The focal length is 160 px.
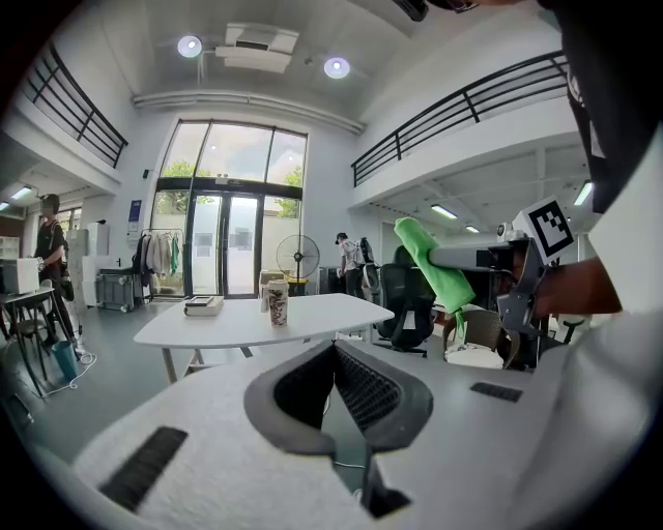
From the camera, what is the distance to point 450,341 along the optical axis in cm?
191.2

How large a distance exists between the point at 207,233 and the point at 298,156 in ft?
9.786

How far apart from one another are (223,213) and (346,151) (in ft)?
12.128

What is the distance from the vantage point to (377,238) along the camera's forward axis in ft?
14.750

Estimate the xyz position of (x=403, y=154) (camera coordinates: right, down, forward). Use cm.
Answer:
(143.2, -217.7, 258.4)

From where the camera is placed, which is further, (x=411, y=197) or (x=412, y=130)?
(x=411, y=197)

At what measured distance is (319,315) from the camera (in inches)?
30.56

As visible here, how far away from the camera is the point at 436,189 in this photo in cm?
256.4

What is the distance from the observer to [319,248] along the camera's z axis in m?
3.699

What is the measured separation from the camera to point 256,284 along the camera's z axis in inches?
133.73

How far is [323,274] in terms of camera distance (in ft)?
10.398

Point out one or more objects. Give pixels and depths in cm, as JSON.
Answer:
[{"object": "cup", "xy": [275, 302], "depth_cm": 59.2}]

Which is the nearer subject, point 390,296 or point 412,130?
point 390,296

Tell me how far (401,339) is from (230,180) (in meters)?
4.208

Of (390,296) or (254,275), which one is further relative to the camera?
(254,275)

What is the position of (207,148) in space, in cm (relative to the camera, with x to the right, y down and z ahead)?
(-296.3, -275.7, 262.2)

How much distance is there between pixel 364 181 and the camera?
11.309 ft

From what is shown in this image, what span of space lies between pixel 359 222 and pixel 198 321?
415.5cm
